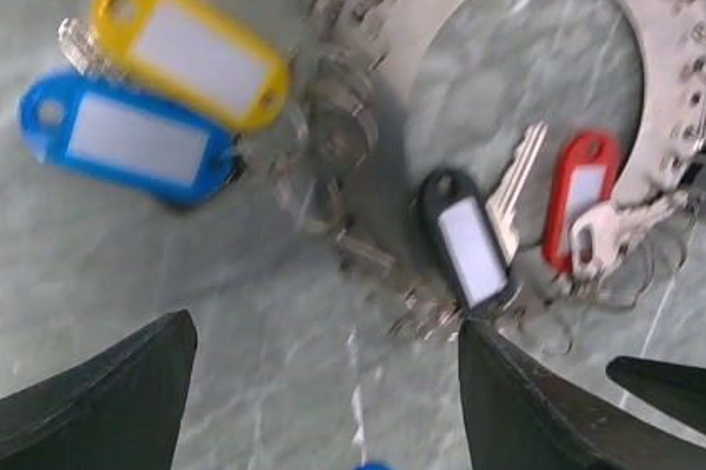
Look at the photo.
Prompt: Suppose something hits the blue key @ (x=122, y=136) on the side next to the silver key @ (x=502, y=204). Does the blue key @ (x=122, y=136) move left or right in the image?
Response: left

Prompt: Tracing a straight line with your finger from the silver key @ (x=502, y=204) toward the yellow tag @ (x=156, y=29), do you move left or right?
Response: left

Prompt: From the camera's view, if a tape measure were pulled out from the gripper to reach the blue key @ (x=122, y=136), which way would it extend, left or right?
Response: left

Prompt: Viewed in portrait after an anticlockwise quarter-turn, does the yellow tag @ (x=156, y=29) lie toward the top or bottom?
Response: bottom

